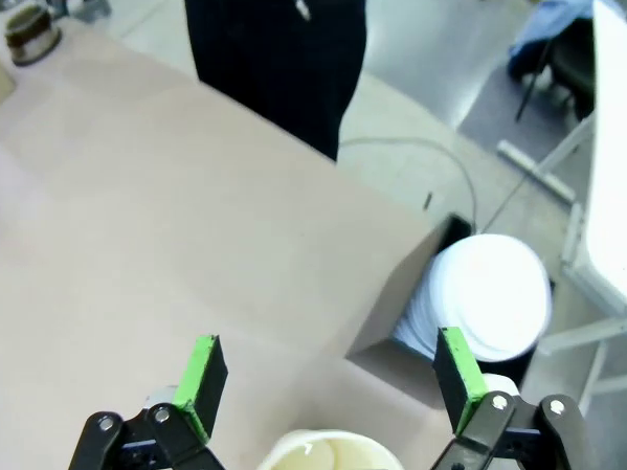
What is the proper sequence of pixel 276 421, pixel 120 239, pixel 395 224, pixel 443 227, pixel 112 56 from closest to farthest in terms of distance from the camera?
1. pixel 443 227
2. pixel 276 421
3. pixel 120 239
4. pixel 395 224
5. pixel 112 56

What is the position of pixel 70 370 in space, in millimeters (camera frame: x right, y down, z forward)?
(-248, 135, 315)

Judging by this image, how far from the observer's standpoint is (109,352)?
1.083 feet

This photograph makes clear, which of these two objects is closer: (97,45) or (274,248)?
(274,248)

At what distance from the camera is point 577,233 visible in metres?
1.532

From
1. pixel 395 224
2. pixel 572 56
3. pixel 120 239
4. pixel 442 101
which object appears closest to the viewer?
pixel 120 239

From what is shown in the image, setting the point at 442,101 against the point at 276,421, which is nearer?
the point at 276,421

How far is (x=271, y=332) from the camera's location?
36.2cm

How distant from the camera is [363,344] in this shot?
311mm

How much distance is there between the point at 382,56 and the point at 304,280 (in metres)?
1.904

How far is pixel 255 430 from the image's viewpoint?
32.3cm

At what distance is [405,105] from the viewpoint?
178.9cm

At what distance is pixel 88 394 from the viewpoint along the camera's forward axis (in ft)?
1.017

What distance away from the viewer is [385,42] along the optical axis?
199.2 cm

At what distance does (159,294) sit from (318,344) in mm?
167

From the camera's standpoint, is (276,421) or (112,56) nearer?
(276,421)

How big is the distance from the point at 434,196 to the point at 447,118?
1.622 feet

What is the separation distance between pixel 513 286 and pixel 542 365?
4.459 ft

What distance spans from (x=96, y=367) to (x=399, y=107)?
1761 mm

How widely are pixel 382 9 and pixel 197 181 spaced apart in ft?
7.493

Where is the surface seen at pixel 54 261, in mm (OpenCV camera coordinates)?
(-287, 27, 354)

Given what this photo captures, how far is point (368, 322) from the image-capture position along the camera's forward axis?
0.353 metres

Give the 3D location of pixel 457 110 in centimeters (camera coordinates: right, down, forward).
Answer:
(75.1, -65.6, 182.7)
